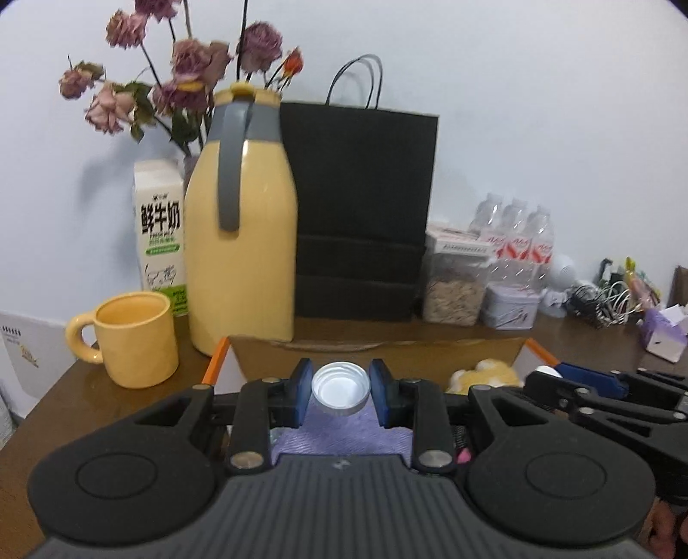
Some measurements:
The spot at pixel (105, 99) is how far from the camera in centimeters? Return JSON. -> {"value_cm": 26.5}
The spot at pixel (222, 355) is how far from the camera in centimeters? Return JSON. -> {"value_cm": 25.5}
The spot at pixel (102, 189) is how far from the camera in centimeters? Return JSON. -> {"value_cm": 51.6}
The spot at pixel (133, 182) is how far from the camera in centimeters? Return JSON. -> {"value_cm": 36.4}
